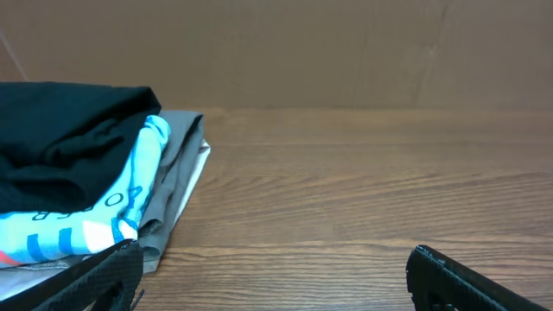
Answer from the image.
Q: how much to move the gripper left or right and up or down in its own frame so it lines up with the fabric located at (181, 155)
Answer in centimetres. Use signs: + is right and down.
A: (-12.6, 9.0)
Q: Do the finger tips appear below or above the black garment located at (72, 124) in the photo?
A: Below.
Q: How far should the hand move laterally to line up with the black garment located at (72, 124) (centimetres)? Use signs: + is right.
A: -19.6
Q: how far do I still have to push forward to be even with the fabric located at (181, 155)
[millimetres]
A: 261
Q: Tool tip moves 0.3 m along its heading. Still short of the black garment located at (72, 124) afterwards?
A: No.
